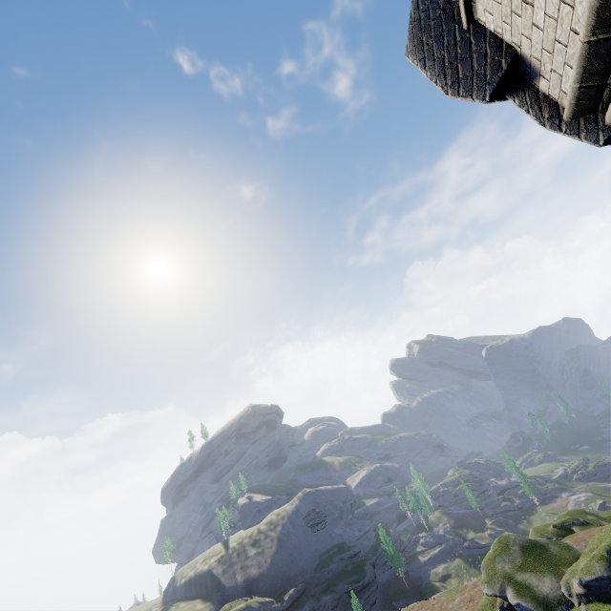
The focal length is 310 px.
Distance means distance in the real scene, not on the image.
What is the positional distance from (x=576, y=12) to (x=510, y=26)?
0.97 meters

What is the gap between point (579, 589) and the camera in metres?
24.5

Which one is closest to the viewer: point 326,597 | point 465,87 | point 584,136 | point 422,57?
point 584,136

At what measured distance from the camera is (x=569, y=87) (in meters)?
2.98

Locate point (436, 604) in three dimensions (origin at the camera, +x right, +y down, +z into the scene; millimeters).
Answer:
(17496, 39892, 40719)

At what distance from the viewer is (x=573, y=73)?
281cm

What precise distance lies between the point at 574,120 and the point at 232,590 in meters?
110

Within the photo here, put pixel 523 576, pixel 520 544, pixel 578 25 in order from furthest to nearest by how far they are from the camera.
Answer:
1. pixel 520 544
2. pixel 523 576
3. pixel 578 25

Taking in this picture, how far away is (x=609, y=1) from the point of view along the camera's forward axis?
2.17 metres

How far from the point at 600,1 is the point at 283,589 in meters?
109

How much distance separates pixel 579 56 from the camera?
262cm

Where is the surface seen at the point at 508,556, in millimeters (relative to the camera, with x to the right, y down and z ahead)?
(20026, 24738, 30156)

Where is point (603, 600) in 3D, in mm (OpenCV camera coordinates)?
(22690, 22472, 23234)

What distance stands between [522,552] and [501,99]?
4178 centimetres

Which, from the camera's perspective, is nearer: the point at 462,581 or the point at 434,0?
the point at 434,0

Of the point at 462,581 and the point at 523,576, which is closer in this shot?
the point at 523,576

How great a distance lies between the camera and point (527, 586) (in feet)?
89.1

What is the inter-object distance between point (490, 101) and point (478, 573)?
110398mm

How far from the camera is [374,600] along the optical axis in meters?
78.9

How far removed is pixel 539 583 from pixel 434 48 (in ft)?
134

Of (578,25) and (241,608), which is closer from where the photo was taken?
(578,25)

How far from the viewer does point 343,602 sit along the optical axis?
77.6 metres

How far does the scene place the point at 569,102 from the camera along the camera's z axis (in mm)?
3111
